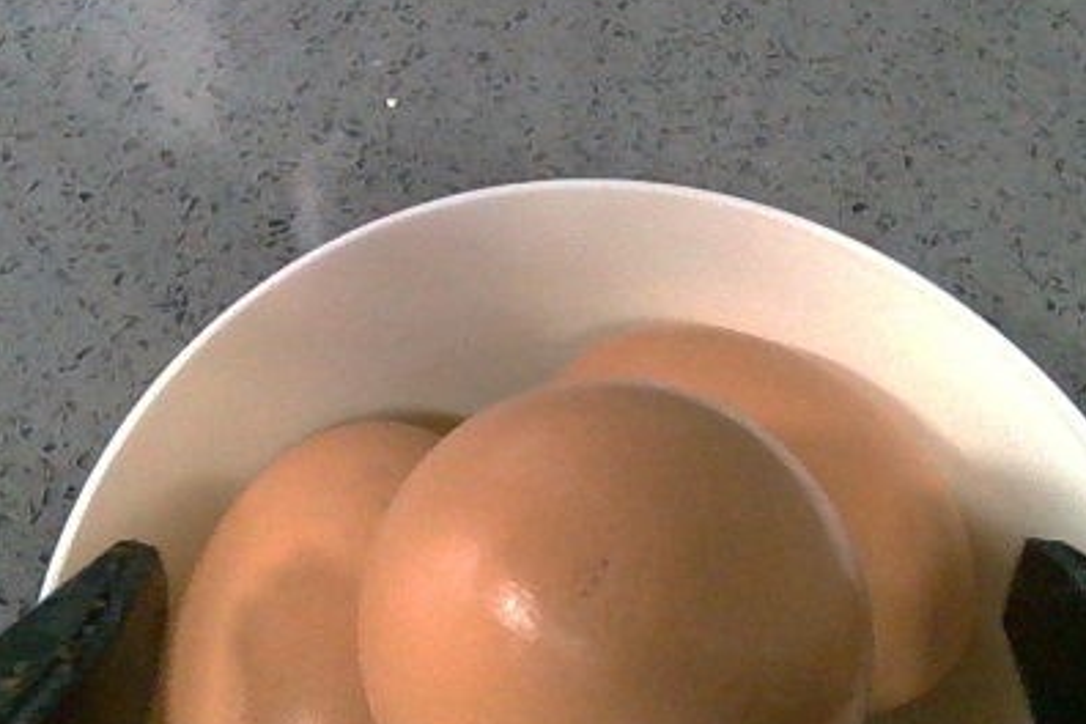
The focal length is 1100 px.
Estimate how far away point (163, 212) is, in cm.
19.5
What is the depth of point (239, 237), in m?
0.19
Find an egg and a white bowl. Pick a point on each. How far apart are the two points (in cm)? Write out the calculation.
Egg: at (615, 604), depth ≈ 7.5 cm
White bowl: at (451, 303), depth ≈ 13.6 cm
Difference in the image plane ≈ 2.6 cm
Depth difference = 13.6 − 7.5 = 6.1 cm
Distance = √(difference in the image plane² + depth difference²) = √(2.6² + 6.1²) = 6.6 cm
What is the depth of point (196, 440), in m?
0.12
